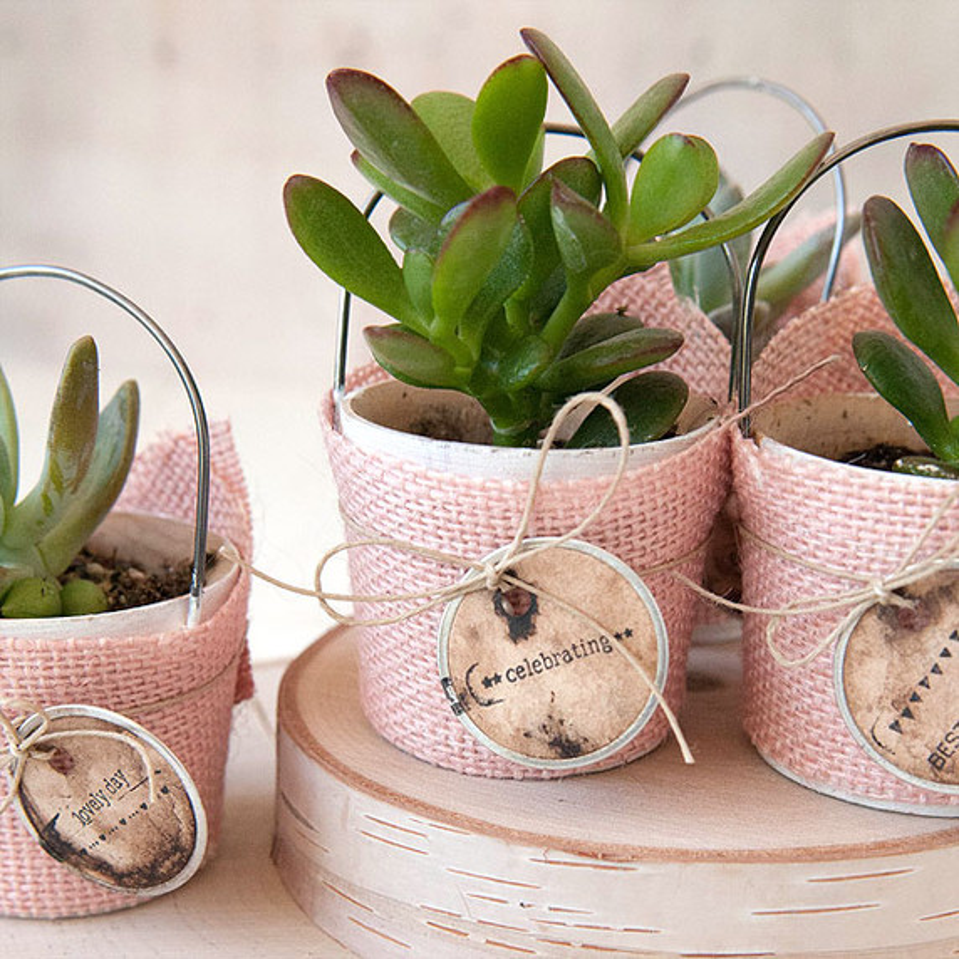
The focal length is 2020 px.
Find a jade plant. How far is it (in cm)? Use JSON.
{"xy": [520, 237], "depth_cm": 34.8}
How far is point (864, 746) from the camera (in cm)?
35.7
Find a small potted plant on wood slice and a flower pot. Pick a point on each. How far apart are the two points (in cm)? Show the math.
Small potted plant on wood slice: pixel (502, 403), depth ≈ 36.9 cm
Flower pot: pixel (480, 527), depth ≈ 35.6 cm
Gap in the image plane ≈ 2.3 cm
Depth gap = 36.9 − 35.6 = 1.3 cm
Total distance = √(gap in the image plane² + depth gap²) = √(2.3² + 1.3²) = 2.6 cm
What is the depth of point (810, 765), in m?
0.37
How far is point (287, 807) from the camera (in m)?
0.39
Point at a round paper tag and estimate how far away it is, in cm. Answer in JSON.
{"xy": [555, 658], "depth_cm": 35.7}
